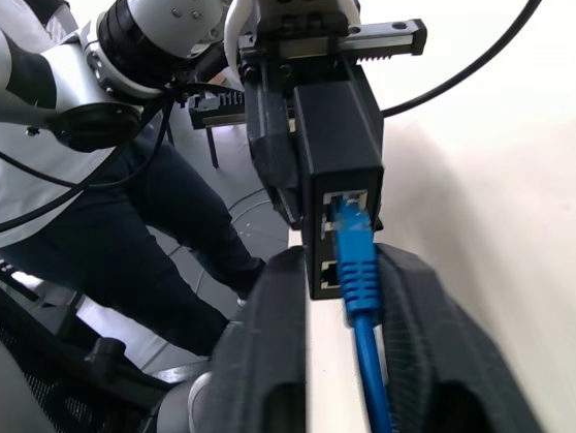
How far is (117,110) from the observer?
0.295m

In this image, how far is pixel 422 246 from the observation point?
0.818ft

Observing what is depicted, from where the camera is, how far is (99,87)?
0.943 feet

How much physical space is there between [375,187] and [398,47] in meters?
0.086

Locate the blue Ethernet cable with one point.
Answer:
(360,274)

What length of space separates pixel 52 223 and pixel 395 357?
2.194ft

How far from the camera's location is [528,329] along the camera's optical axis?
0.634 feet

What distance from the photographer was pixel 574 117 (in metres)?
0.265

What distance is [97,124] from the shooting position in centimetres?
29.4

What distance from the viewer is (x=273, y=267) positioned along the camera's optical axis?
0.086m

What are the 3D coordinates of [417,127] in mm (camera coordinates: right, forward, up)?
(102, 322, 70)

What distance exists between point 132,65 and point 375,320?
10.02 inches

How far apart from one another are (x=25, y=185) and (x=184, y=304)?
0.366 metres

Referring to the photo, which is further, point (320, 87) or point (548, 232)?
point (548, 232)

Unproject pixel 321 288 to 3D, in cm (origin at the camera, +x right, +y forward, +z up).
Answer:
(1.0, 11.9, -2.1)

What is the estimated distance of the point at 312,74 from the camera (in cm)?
15.2

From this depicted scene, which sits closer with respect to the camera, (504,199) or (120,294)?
(504,199)

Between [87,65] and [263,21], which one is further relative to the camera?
[87,65]
